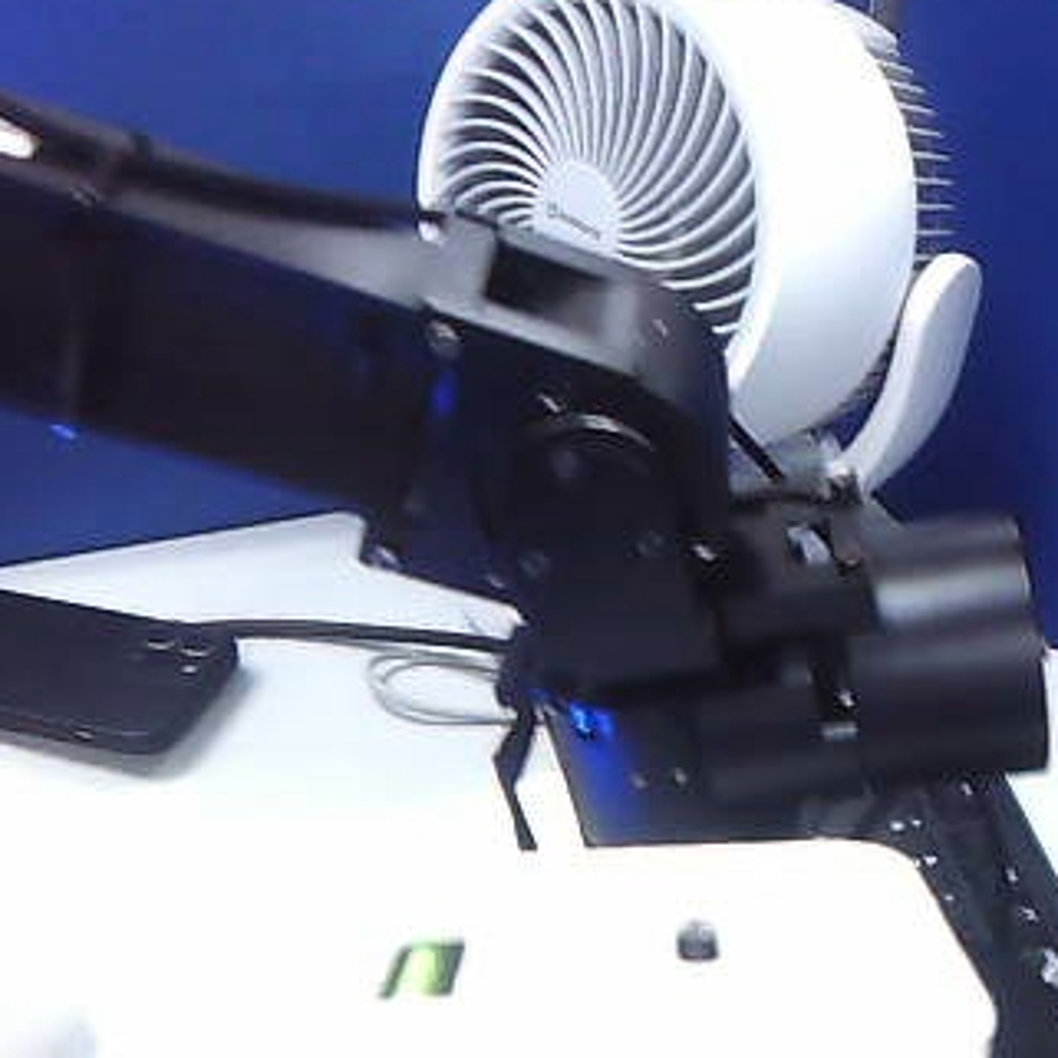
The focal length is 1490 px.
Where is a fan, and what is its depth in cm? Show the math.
Pixel: (716, 130)
Edge pixels: (495, 1), (968, 338)
Apparent size = sqrt((968 - 495)^2 + (338 - 1)^2) = 581 px
Actual size: about 24.0 cm
Depth = focal length * actual size / apparent size = 1490 * 24.0 / 581 = 61.5 cm
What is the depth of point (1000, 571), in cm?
33.0
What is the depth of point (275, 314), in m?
0.280
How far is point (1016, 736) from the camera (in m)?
0.331
